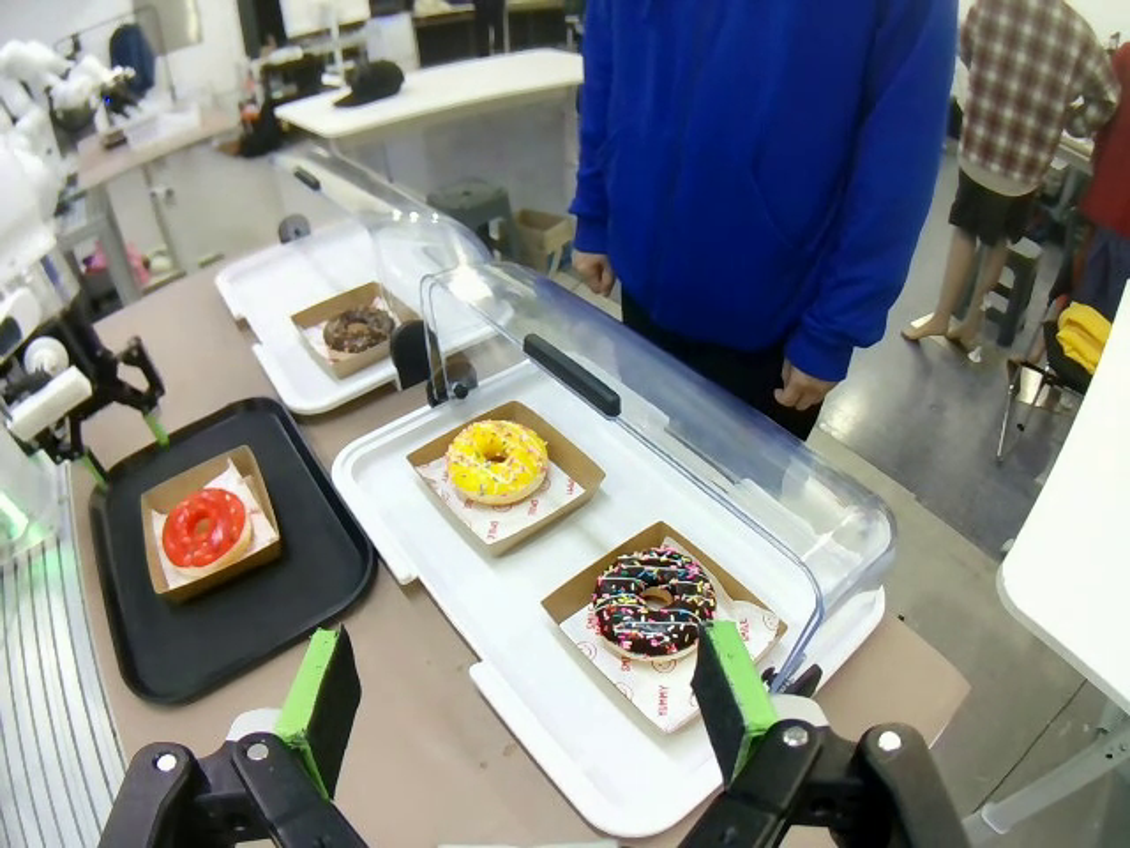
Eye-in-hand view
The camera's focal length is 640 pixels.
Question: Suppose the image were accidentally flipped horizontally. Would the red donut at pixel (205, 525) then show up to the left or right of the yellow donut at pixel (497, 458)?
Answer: right

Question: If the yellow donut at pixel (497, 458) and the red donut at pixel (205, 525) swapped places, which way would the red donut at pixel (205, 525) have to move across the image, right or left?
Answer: right

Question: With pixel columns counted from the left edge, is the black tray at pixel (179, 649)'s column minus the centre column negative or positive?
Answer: negative

